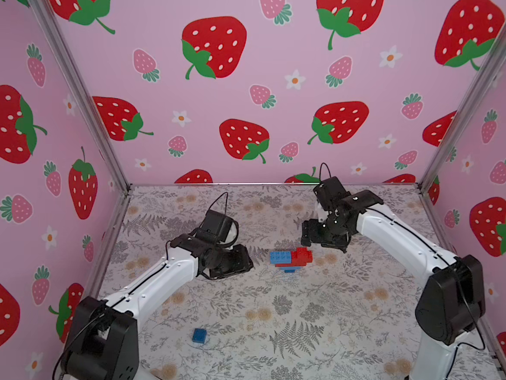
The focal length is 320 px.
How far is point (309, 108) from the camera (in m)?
1.03
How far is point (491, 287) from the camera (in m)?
0.92
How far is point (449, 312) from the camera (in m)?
0.49
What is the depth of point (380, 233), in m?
0.59
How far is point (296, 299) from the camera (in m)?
0.94
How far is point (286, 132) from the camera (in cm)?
109.9
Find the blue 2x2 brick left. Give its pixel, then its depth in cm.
(199, 335), 85.8 cm
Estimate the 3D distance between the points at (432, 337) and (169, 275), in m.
0.46
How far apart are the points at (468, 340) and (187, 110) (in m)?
1.07
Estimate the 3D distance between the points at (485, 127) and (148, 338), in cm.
116.0
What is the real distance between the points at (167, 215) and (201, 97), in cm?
43.0
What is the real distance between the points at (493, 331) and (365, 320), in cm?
38.5
